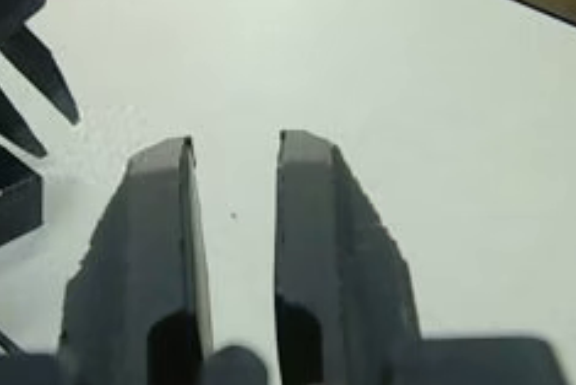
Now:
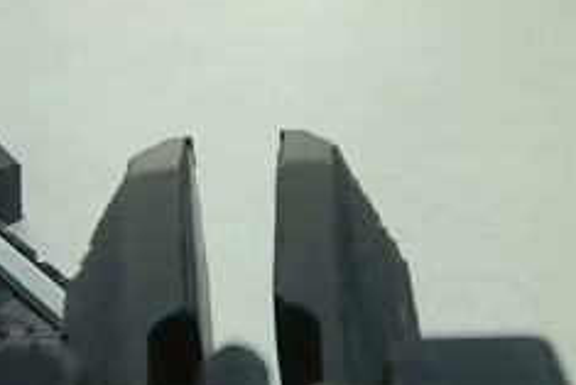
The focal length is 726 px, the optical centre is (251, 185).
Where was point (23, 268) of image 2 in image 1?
out of view
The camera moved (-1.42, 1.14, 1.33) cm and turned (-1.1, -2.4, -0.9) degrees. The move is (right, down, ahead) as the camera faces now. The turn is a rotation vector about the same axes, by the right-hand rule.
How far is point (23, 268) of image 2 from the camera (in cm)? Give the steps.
In image 1: out of view, so can't triangulate
Estimated depth ≈ 21.9 cm
